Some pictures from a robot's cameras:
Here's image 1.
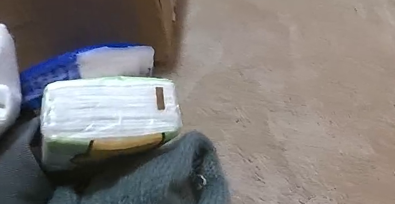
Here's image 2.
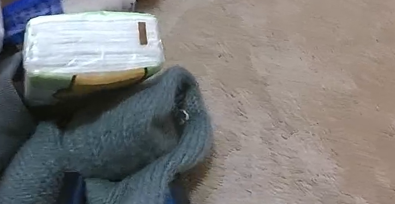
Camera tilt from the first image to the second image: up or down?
down

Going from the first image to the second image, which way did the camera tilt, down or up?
down

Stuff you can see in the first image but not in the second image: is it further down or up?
up

